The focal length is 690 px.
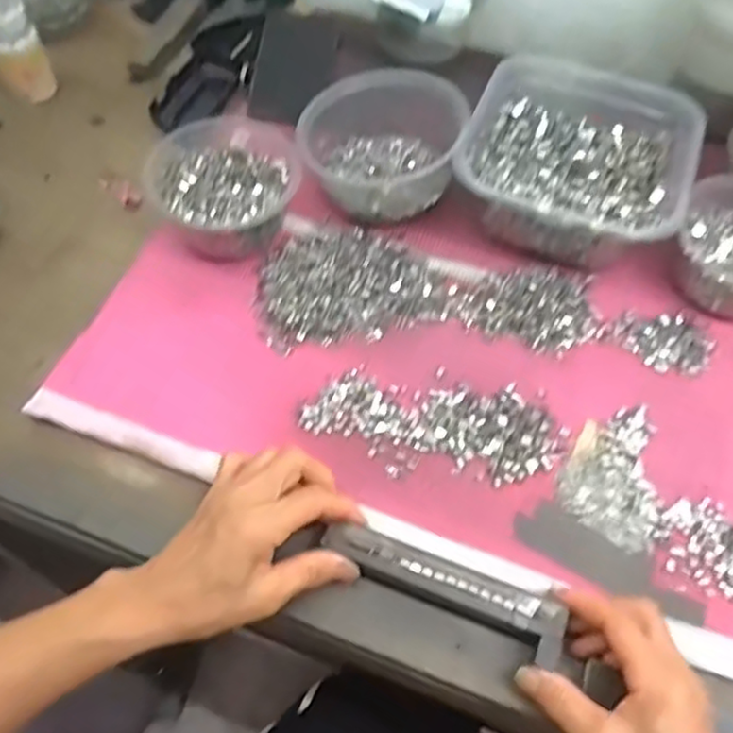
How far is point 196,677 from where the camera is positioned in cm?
102.3

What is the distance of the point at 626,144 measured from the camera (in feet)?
1.887

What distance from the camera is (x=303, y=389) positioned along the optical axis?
48.6 centimetres

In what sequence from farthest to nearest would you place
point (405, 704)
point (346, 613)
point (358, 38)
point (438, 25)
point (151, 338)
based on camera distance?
point (358, 38)
point (438, 25)
point (405, 704)
point (151, 338)
point (346, 613)

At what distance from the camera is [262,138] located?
0.625 meters

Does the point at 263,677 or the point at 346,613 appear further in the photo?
the point at 263,677

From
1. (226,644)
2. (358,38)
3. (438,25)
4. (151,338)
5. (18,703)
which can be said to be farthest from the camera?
(226,644)

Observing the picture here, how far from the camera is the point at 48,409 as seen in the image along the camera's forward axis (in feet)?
1.537

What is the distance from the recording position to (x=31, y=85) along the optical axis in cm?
62.7

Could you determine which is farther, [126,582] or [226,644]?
[226,644]

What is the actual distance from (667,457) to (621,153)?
0.265 m

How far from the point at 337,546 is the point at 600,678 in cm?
17.2

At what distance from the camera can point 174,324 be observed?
494 millimetres

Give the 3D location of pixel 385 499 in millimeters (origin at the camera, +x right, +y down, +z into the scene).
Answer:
(12, 85, 441)

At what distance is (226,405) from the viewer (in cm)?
46.9

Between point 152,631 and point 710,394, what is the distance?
40.4 centimetres

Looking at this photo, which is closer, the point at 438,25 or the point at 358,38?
the point at 438,25

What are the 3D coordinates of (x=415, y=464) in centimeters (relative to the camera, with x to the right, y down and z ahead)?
(3.2, 6.5, 45.8)

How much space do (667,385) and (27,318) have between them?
18.42 inches

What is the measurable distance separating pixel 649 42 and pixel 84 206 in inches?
20.10

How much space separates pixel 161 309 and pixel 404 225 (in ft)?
0.679

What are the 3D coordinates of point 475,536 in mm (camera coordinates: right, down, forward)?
(69, 108, 434)

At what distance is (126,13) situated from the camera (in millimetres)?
703
